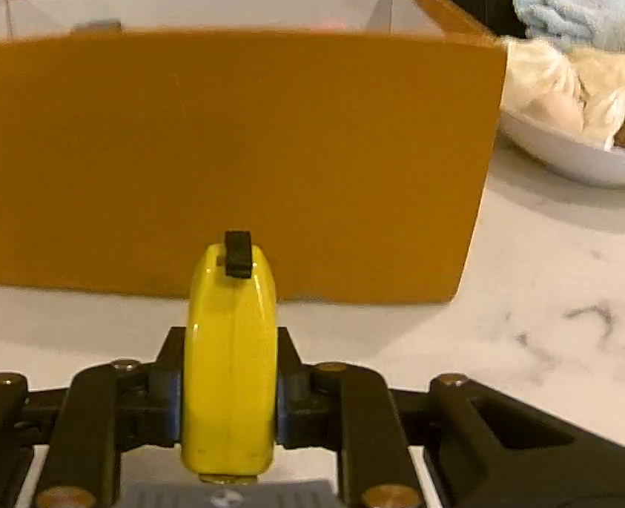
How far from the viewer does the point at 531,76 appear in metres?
0.332

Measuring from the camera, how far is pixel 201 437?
95 mm

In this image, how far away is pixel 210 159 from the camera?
0.650ft

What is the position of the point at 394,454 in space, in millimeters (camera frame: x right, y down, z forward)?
(11, 27, 72)

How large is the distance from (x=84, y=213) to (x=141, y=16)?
219mm

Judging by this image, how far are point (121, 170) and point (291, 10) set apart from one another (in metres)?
0.220

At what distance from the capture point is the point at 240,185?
206 mm

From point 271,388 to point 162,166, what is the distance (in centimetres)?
12.6

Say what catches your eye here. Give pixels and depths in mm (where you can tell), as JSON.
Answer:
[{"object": "orange box", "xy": [159, 161], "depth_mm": 198}, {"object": "yellow tape measure", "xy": [230, 362], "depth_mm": 97}, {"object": "marble desk", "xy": [574, 325]}]

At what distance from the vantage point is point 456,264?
8.94 inches

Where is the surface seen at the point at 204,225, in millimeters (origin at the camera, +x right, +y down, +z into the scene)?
(-42, -11, 215)

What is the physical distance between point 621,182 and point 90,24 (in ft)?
1.250

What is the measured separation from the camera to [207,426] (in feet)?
0.312

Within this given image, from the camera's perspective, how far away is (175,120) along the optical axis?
189 mm

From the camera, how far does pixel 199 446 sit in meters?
0.095
